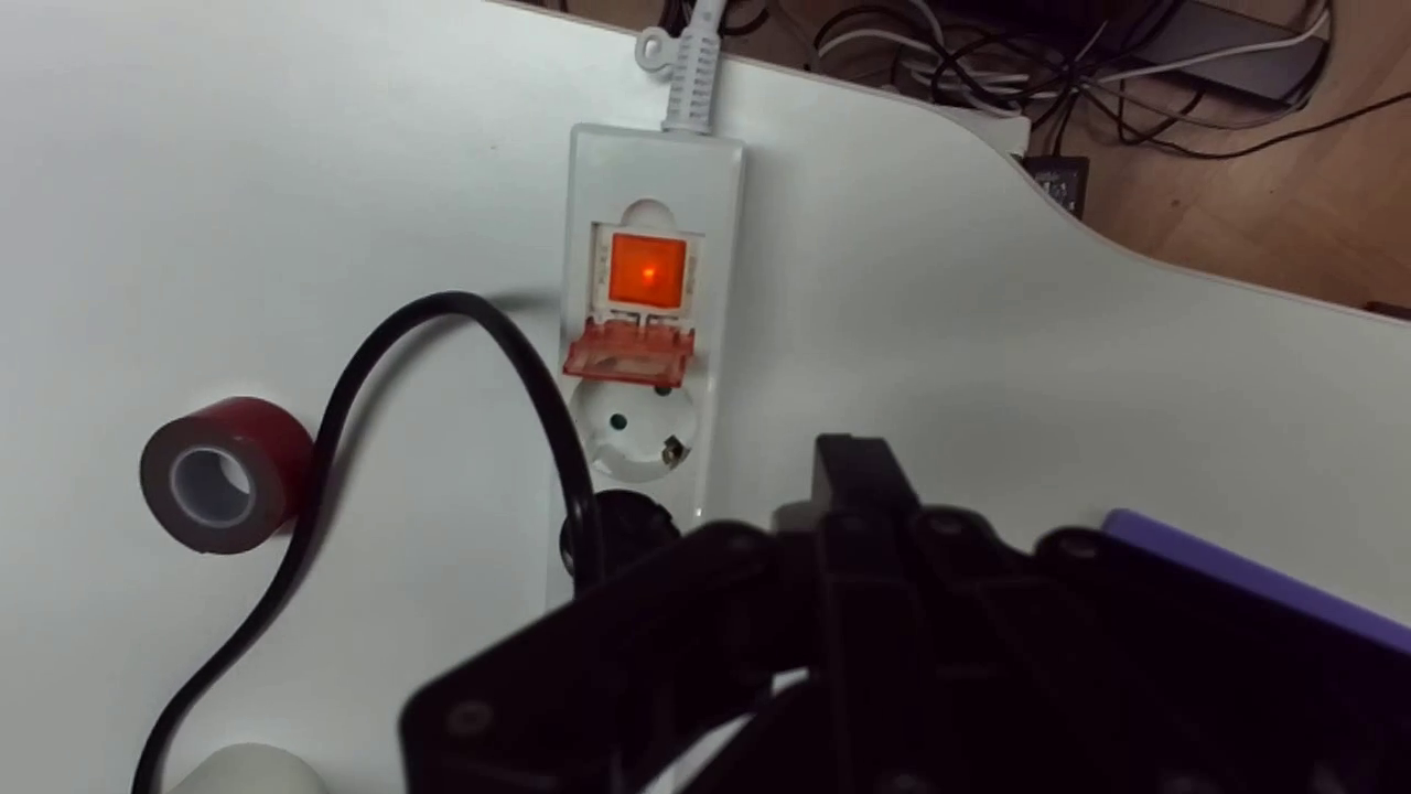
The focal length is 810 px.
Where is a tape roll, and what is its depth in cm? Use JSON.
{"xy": [270, 446], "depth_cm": 27.7}
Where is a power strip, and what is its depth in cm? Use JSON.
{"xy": [715, 287], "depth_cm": 23.1}
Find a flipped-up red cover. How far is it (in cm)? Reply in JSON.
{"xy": [627, 356], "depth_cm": 22.4}
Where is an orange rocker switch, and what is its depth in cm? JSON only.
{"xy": [648, 270], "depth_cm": 23.1}
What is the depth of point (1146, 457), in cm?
27.8
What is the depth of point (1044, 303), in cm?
26.6
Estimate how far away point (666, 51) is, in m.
0.245
